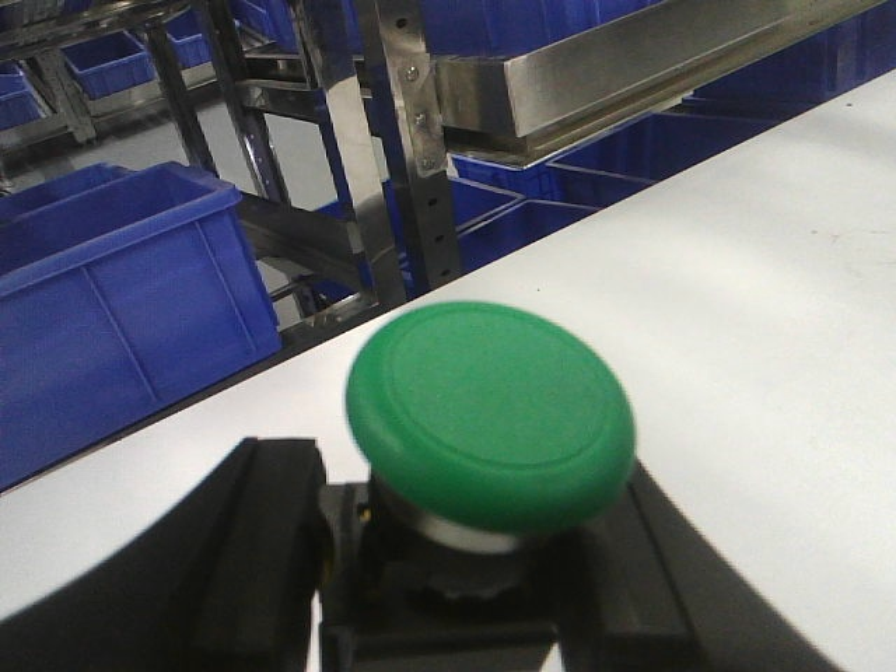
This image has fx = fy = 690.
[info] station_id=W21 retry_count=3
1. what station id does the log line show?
the station id in the log is W21.
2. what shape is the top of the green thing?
round, like a disc
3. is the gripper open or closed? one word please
closed
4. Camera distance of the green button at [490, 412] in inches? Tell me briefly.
Looks like 3.4 inches.
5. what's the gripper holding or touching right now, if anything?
it has a green round-topped object between its jaws.
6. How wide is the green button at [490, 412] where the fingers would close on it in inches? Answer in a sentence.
I'd estimate 1.5 inches.
